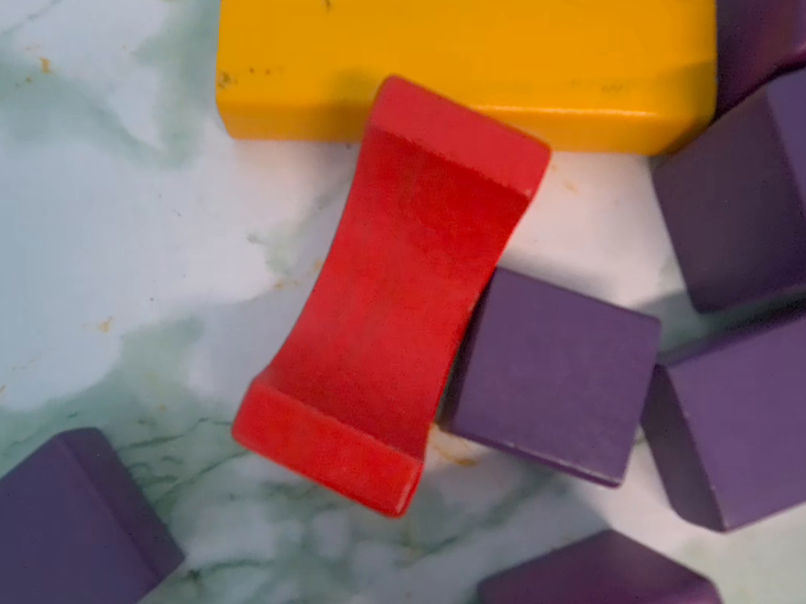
How wide do my fingers need to spread to hold the purple bar at column 555, row 363 (cm)?
=> about 3.2 cm
